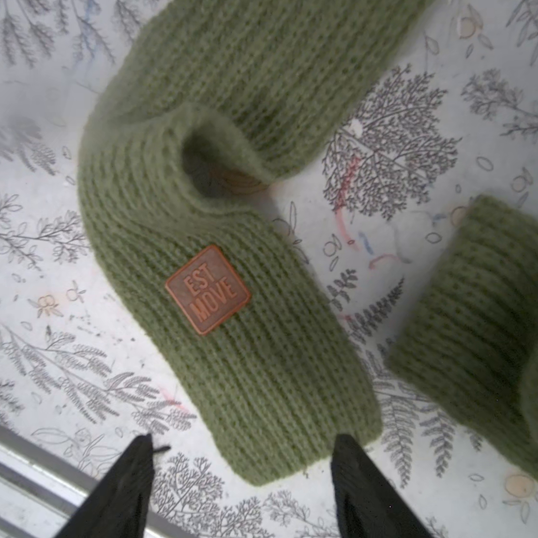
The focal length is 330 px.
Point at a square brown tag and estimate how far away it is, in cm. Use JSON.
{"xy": [208, 290], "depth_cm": 15.2}
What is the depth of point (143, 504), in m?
0.087
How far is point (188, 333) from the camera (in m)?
0.156
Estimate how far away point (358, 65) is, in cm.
13.7
